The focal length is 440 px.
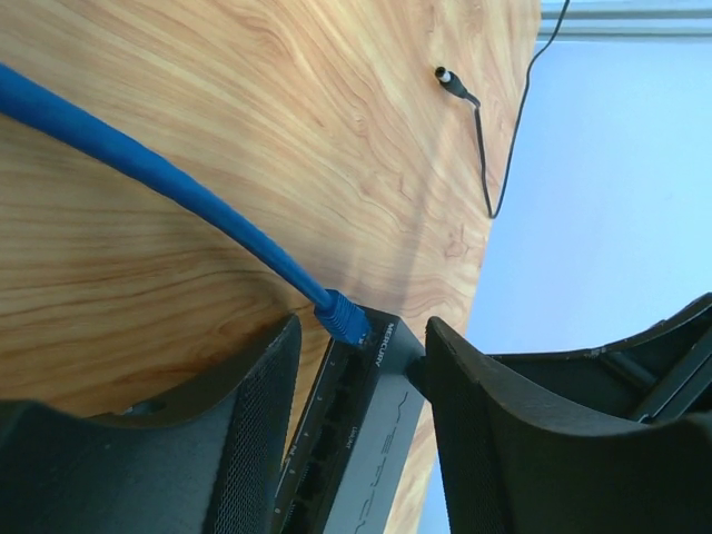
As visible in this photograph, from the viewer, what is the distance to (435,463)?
1.692 ft

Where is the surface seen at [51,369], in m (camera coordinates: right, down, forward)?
(-0.057, 0.018, 0.078)

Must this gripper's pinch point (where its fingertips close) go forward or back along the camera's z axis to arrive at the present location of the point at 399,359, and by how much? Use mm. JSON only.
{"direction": "forward", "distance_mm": 39}

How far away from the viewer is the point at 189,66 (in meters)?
0.090

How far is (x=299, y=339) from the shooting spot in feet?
0.490

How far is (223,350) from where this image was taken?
0.396ft

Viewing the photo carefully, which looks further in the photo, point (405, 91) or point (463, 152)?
point (463, 152)

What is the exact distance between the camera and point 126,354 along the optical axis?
0.092 metres

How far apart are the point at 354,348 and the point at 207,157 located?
9.9cm

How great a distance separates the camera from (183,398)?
79 millimetres

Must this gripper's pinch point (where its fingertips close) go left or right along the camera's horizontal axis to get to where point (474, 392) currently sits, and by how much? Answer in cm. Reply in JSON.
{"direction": "right", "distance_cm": 2.3}

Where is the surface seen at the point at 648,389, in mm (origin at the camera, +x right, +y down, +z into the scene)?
(101, 43, 153)

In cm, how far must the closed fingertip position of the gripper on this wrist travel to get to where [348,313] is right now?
0.9

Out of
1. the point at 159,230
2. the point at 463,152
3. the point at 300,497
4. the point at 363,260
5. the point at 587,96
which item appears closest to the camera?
the point at 159,230

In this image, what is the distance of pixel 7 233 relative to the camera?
6.7 centimetres

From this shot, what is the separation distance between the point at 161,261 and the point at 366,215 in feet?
0.341

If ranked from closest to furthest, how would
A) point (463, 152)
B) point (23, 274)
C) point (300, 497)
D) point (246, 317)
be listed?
point (23, 274)
point (246, 317)
point (300, 497)
point (463, 152)

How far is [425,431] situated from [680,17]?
0.505 m

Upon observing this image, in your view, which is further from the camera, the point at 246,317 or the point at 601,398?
the point at 601,398

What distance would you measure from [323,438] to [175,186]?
117 mm

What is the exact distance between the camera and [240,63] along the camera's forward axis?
0.103m

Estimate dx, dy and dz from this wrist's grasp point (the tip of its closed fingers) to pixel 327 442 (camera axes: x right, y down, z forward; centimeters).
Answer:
(-1.2, 4.5, 1.6)

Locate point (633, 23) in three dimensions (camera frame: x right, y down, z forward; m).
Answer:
(0.296, -0.270, 0.470)

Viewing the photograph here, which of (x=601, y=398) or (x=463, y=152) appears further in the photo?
(x=463, y=152)

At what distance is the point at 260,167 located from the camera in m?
0.118

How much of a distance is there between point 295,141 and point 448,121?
6.23 inches

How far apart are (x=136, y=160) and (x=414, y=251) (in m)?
0.194
